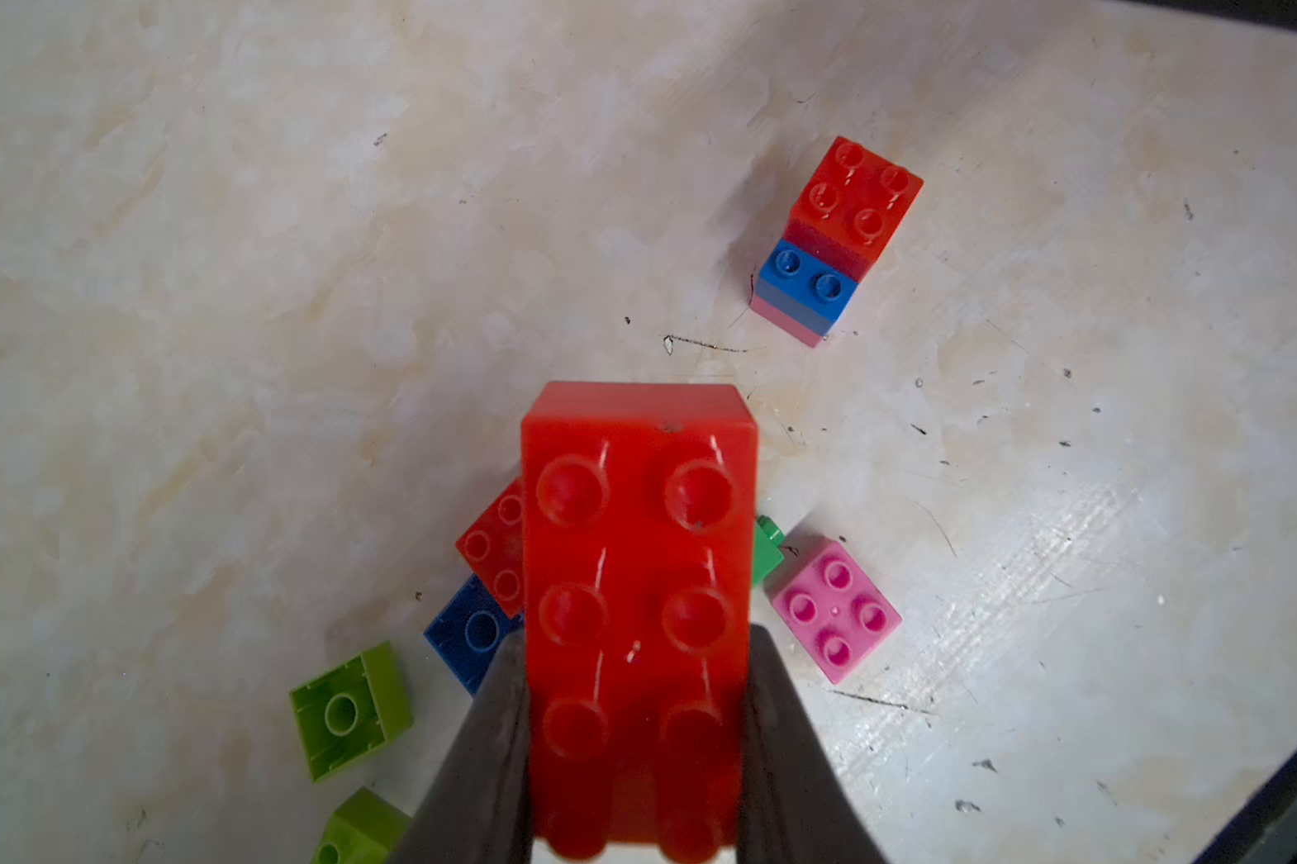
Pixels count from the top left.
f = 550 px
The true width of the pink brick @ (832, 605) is 32 mm.
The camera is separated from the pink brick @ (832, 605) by 192 mm.
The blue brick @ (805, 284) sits 196 mm from the camera.
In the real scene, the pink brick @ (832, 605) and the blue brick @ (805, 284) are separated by 105 mm, point to point.
